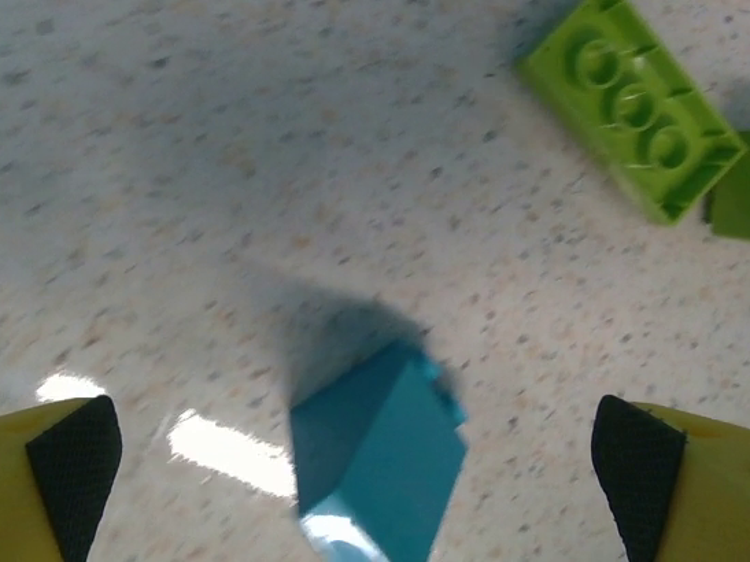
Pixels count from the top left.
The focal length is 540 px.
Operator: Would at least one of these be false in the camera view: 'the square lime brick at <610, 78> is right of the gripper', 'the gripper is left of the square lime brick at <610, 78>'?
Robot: no
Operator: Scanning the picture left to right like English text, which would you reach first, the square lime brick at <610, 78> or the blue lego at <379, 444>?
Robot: the blue lego
